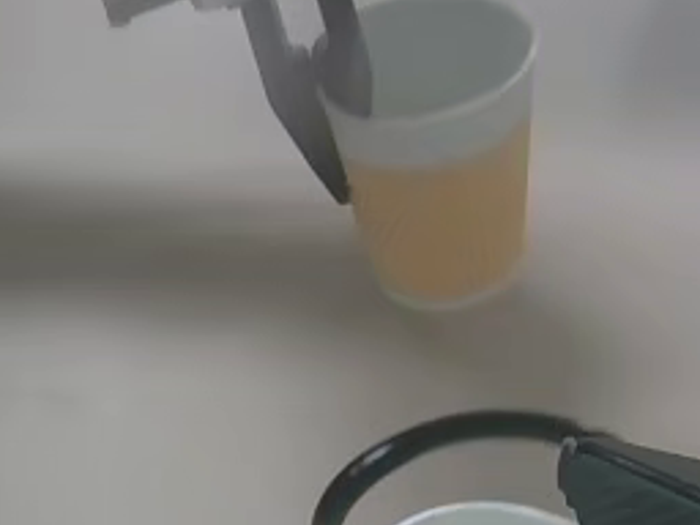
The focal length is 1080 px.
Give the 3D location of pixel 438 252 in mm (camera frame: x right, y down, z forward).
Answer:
(28, -3, 376)

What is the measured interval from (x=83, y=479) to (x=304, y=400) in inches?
3.12

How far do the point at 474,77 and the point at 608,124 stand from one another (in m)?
0.137

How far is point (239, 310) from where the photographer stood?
390mm

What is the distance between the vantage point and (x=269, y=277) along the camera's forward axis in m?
0.402

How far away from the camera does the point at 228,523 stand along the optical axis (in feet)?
1.087

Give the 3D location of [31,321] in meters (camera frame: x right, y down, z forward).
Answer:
(-0.115, 0.021, 0.379)

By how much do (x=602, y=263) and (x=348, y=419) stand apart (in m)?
0.120

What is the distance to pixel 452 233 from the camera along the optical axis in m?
0.370

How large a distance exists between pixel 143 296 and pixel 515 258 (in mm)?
135

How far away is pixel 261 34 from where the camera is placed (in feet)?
1.096

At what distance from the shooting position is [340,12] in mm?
325

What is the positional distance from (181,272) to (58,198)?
64 millimetres

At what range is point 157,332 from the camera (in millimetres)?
381

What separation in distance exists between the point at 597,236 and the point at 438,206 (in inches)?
3.79

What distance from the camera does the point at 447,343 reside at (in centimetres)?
38.8

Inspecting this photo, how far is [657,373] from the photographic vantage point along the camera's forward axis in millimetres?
389

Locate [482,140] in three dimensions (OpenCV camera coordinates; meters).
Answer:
(0.038, -0.036, 0.343)
